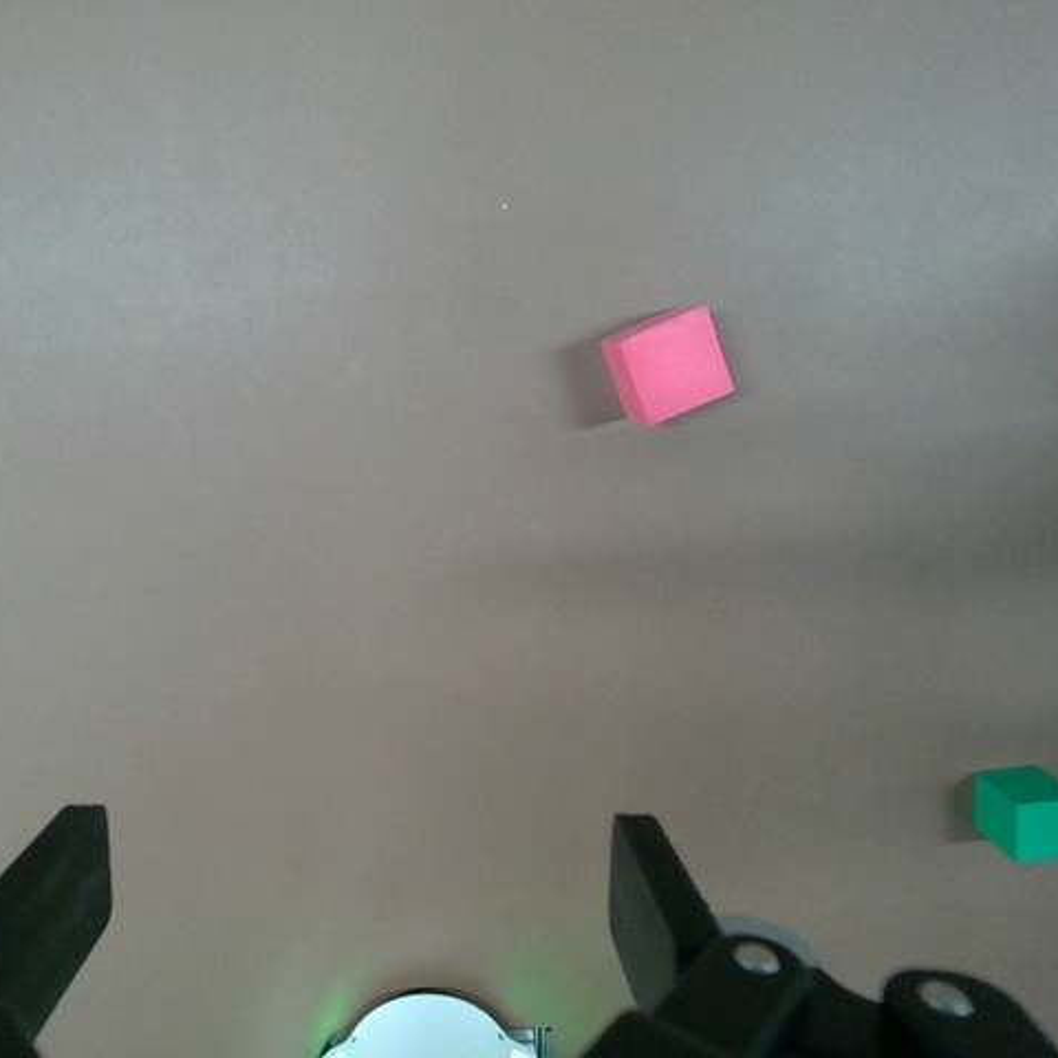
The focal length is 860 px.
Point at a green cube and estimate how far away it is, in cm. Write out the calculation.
Location: (1026, 814)
Endpoints: (1029, 768), (1029, 862)
Size in pixels = 862 - 768 = 94 px
Physical size ≈ 7.2 cm
Depth = focal length * physical size / size in pixels = 860 * 7.2 / 94 = 65.9 cm
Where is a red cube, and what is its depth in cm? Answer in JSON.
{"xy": [666, 364], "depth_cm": 54.9}
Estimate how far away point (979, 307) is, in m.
0.59
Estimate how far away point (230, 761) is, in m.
0.68
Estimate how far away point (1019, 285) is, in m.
0.59
